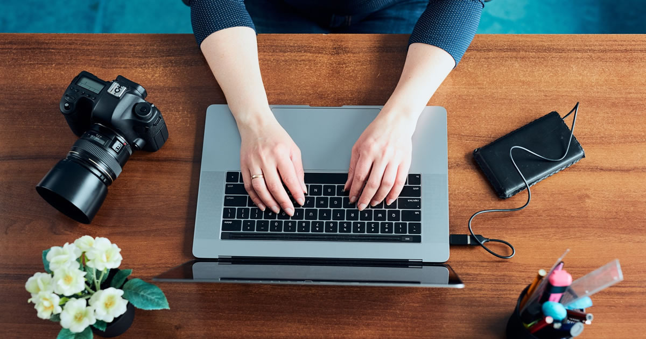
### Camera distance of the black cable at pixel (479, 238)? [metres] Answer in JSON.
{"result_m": 0.796}

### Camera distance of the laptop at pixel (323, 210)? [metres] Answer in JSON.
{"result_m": 0.812}

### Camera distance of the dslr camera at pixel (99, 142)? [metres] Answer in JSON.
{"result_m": 0.793}

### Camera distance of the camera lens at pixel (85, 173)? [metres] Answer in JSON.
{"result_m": 0.780}

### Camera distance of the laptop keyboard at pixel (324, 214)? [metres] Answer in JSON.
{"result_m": 0.810}

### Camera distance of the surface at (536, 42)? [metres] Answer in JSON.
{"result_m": 0.910}

